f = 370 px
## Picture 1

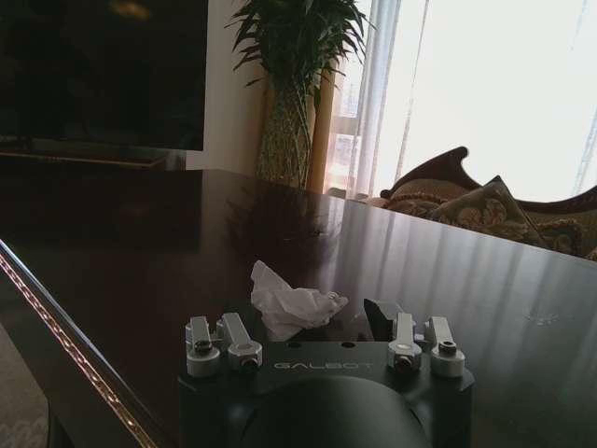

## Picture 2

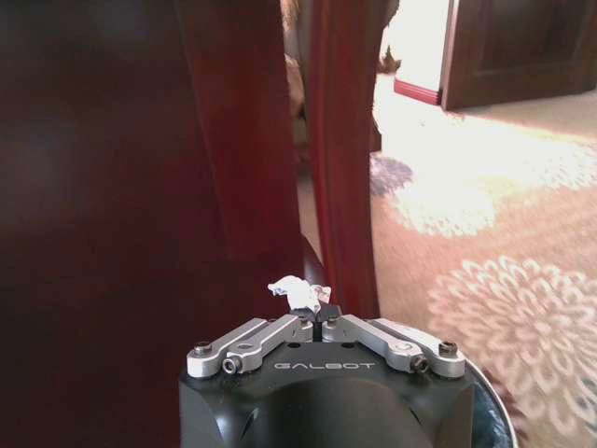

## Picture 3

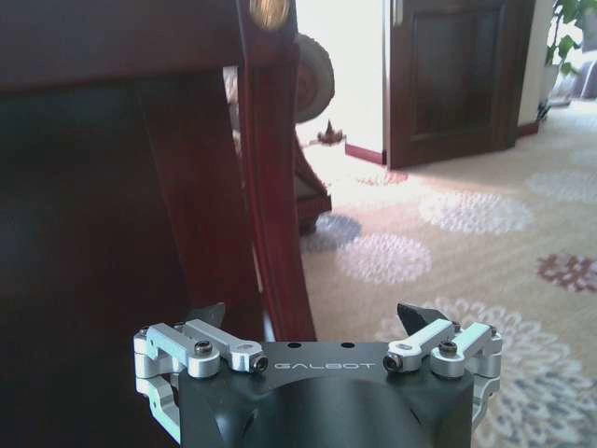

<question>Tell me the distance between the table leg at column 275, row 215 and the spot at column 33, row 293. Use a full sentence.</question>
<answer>Going straight from the table leg at column 275, row 215 to the spot at column 33, row 293 covers 0.58 meters.</answer>
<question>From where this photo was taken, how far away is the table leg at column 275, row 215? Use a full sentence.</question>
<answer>Looking through the camera, the table leg at column 275, row 215 is about 0.54 meters away.</answer>
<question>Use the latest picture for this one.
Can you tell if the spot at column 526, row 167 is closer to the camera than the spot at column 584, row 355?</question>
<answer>no</answer>
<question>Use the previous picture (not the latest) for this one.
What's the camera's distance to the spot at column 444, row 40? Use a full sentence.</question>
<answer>From the lens, the spot at column 444, row 40 is about 1.76 meters away.</answer>
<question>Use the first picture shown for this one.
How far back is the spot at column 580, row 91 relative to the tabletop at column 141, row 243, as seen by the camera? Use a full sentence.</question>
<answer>The range offset of the spot at column 580, row 91 beyond the tabletop at column 141, row 243 is 1.43 meters.</answer>
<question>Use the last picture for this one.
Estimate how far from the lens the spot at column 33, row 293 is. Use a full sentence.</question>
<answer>From the lens, the spot at column 33, row 293 is about 0.76 meters away.</answer>
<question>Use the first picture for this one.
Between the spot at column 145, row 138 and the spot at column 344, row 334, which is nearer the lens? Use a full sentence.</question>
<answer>Comparing how far the spot at column 344, row 334 and the spot at column 145, row 138 are from the camera, the nearer is the spot at column 344, row 334.</answer>
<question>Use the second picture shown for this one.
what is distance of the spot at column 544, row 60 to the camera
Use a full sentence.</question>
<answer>The photo places the spot at column 544, row 60 at a depth of 1.77 meters.</answer>
